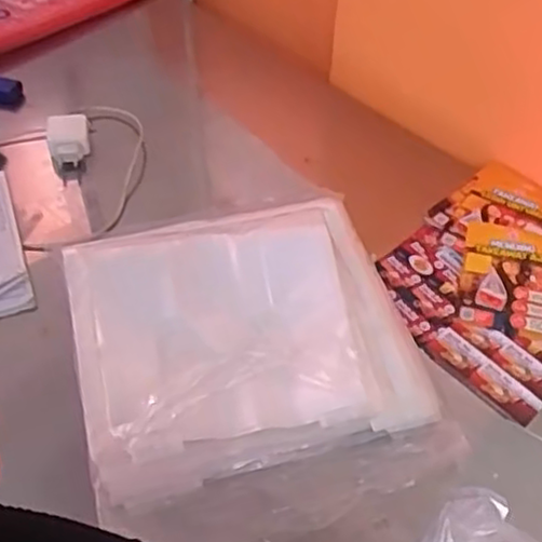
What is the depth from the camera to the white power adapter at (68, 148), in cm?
91.0
